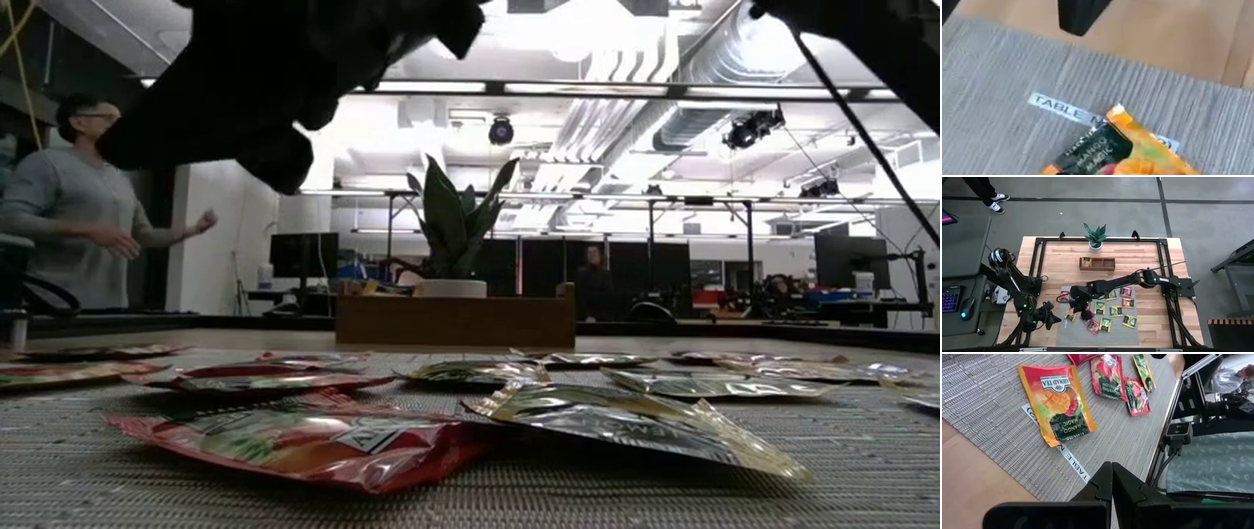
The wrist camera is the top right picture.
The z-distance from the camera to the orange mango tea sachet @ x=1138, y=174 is 7.7 in.
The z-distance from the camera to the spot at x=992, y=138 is 8.6 in.
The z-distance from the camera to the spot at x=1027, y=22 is 10.5 in.
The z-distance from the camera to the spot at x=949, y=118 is 9.0 in.
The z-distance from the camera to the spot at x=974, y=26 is 10.7 in.
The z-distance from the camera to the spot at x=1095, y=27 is 10.2 in.
